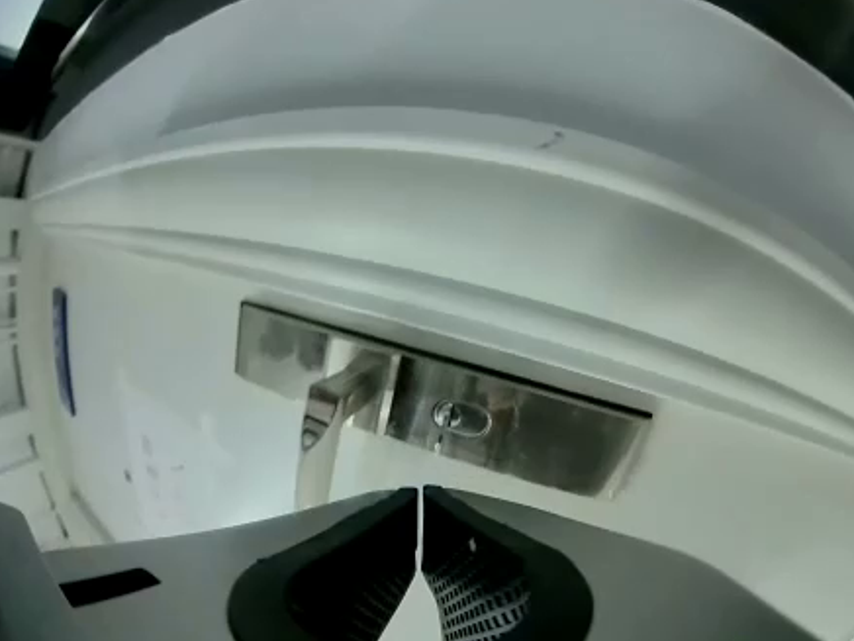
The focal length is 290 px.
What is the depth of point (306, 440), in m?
0.151
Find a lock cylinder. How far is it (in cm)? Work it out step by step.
Pixel: (455, 418)
Edge pixels: (433, 418), (490, 418)
Size in pixels = 490 - 433 = 57 px
Actual size: about 3.6 cm
Depth = focal length * actual size / size in pixels = 290 * 3.6 / 57 = 18.3 cm
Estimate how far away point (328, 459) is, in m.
0.164
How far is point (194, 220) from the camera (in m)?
0.192
